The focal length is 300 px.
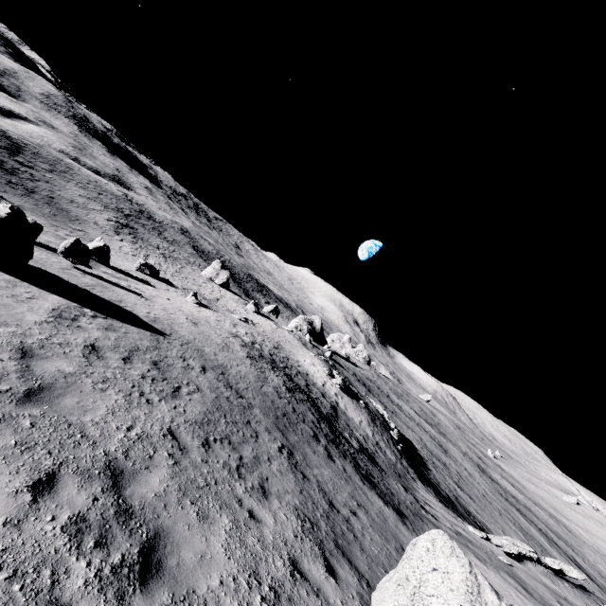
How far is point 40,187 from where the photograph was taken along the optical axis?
143 ft

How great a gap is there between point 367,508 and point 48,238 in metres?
32.8

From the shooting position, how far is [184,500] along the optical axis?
6078mm

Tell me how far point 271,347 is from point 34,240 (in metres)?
21.2

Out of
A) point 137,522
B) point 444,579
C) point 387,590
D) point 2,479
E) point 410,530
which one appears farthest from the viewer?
point 410,530

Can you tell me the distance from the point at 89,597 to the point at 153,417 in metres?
4.64

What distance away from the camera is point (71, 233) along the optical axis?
38.4 m

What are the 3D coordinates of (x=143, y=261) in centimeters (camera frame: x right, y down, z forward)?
(-1882, -486, 3575)

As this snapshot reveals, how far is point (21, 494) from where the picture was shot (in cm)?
429

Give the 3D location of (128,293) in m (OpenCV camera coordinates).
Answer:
(-10.67, -0.61, 18.50)

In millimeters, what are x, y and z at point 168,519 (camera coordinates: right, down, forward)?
(-2413, 3869, 5418)

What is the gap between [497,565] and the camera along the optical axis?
14.0m

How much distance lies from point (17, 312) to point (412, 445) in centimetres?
5010

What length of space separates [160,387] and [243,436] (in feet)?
10.5

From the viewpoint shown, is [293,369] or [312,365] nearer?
[293,369]

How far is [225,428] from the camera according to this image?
1001 centimetres

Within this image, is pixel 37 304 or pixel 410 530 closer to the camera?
pixel 37 304

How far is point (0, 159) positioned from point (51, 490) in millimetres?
56948

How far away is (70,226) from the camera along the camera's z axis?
40062mm

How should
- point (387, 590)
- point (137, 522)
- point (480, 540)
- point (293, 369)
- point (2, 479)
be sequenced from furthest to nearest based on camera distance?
point (293, 369) → point (480, 540) → point (387, 590) → point (137, 522) → point (2, 479)

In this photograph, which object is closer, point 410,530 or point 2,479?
point 2,479

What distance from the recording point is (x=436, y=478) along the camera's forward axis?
38.9 m

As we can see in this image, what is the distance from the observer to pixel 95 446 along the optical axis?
5.95 metres
